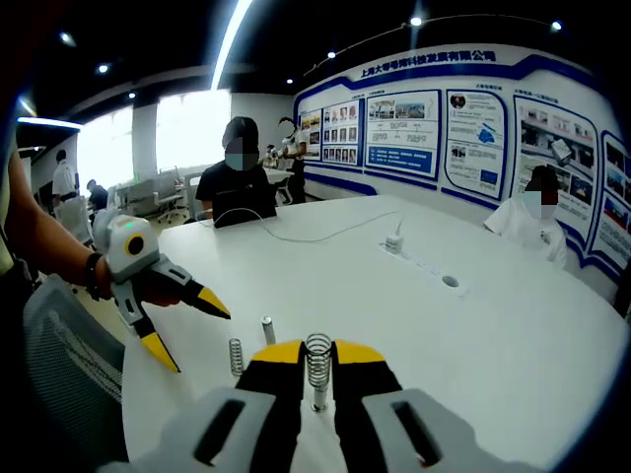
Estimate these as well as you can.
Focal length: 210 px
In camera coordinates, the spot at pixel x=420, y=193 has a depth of 2.18 meters.
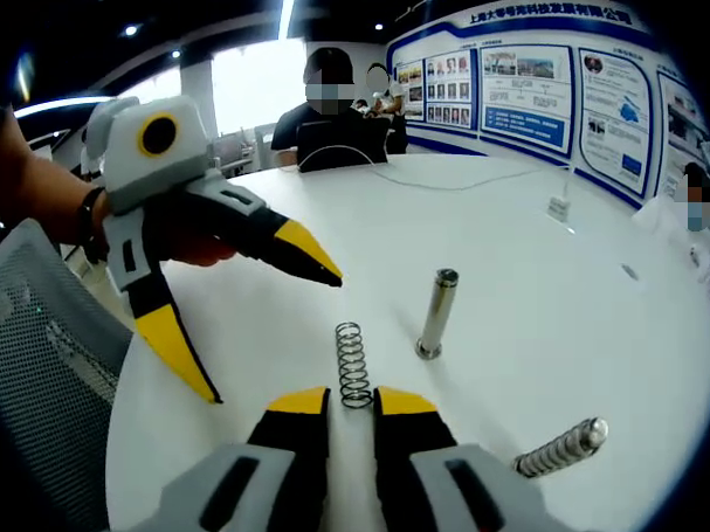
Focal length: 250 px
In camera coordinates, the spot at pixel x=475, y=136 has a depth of 2.37 meters.
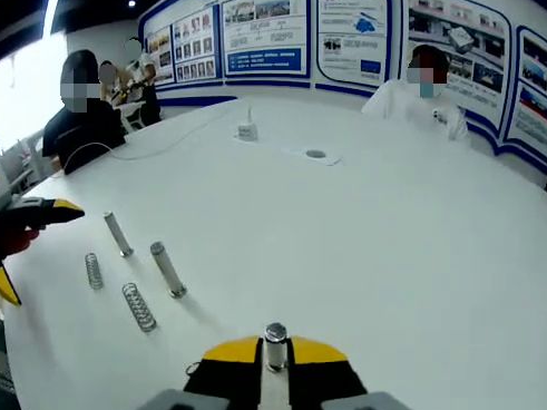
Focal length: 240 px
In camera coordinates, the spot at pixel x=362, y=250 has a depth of 0.24 meters.
